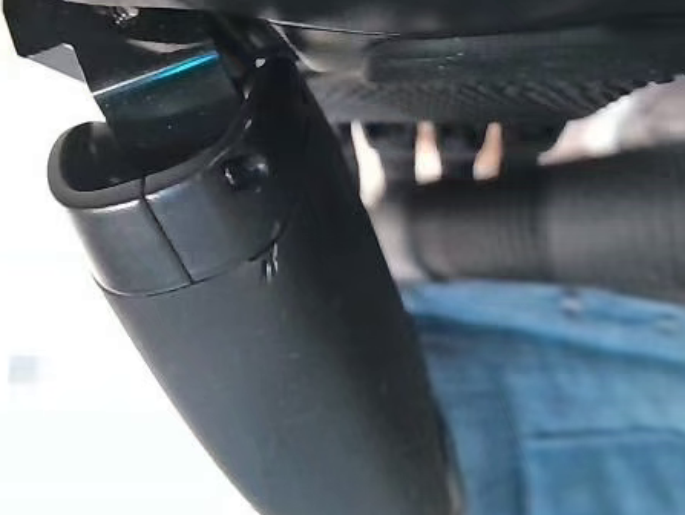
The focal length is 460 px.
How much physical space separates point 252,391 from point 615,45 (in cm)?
7.4

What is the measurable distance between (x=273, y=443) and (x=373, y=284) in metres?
0.032

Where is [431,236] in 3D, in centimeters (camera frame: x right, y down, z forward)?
(2.2, -0.5, 11.0)

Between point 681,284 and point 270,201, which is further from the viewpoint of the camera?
point 681,284

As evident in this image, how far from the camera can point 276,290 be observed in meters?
0.062

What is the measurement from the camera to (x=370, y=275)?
0.069 m

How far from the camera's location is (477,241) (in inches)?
4.10

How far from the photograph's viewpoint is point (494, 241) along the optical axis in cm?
10.3

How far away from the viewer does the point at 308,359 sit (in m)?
0.068

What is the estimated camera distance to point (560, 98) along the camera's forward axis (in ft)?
0.252

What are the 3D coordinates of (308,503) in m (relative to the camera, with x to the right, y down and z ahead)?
(-0.006, 0.046, 0.086)

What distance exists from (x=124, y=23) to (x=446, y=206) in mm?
72

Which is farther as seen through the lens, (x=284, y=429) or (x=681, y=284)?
(x=681, y=284)

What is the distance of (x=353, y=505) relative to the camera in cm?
8.9

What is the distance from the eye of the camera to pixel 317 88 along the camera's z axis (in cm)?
7.2

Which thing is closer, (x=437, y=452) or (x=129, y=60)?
(x=129, y=60)

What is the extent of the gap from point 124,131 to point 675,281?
12.0 centimetres

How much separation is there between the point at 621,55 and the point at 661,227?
37 millimetres

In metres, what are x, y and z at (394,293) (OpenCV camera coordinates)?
(0.009, 0.006, 0.075)

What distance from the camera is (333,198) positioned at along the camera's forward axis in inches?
2.48

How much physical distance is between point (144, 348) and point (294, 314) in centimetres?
3.1
